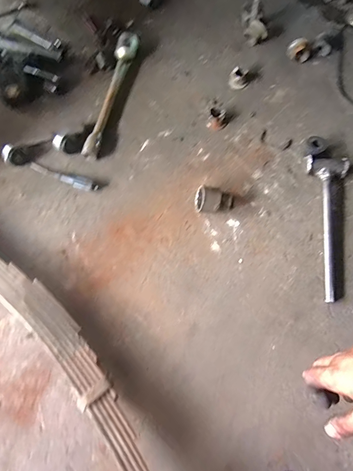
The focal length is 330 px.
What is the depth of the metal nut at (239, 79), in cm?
93.5
